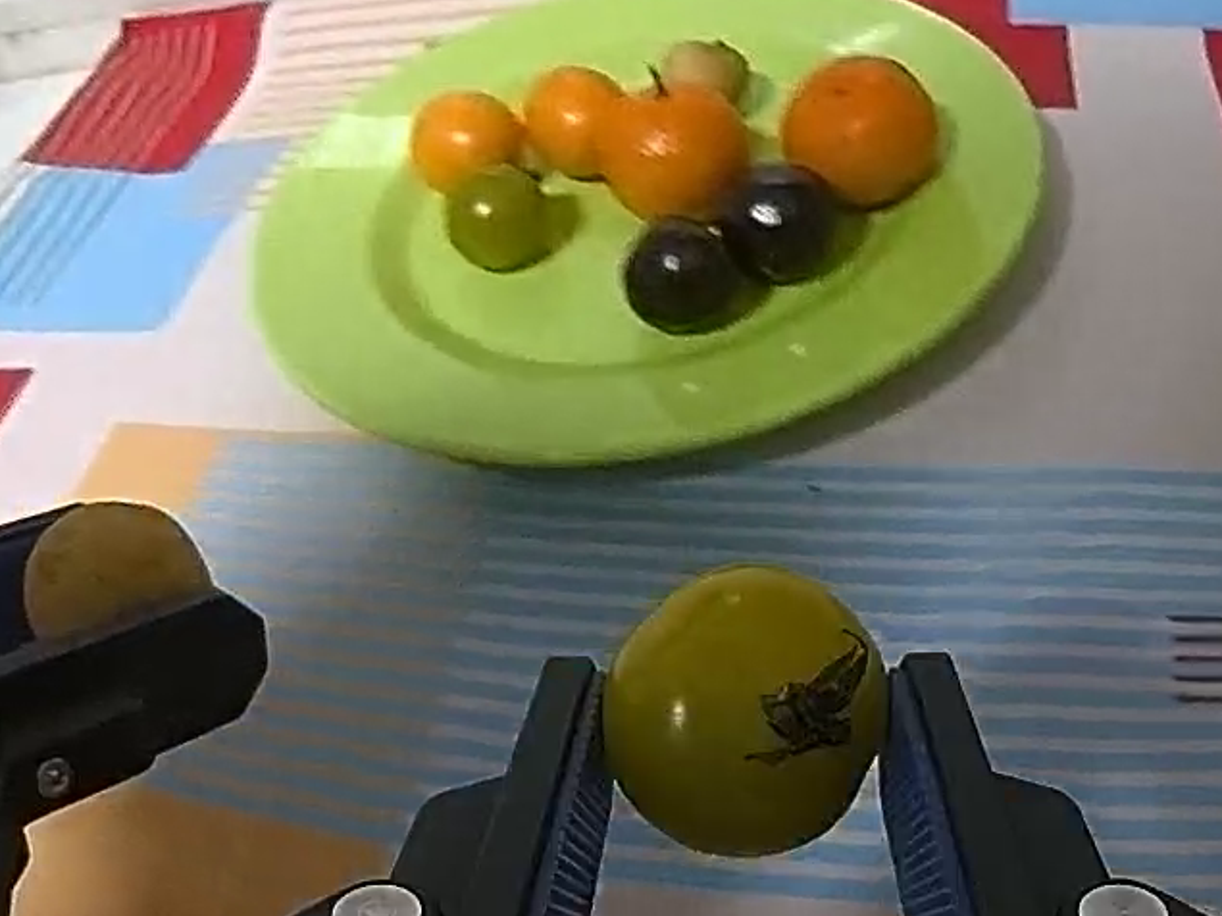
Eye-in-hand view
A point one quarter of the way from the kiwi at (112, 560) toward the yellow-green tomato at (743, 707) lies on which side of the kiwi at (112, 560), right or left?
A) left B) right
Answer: B)
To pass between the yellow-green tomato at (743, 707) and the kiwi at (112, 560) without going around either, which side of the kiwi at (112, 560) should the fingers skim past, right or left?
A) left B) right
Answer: B)
